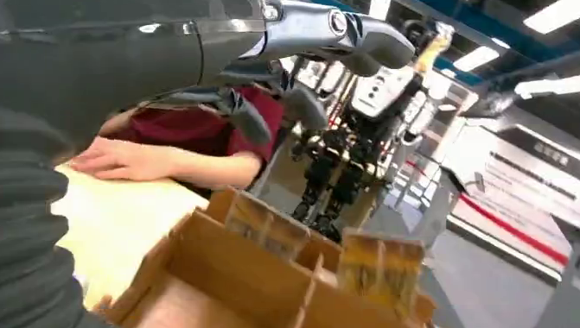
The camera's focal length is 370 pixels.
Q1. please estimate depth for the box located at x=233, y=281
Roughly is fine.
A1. 26 cm, roughly.

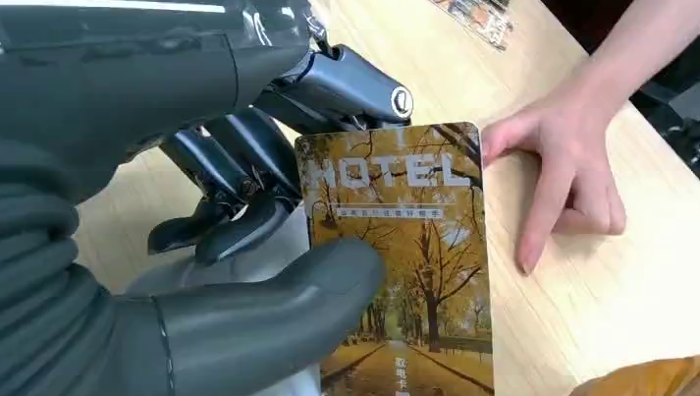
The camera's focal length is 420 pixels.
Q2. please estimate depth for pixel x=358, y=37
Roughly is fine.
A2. 28 cm, roughly.

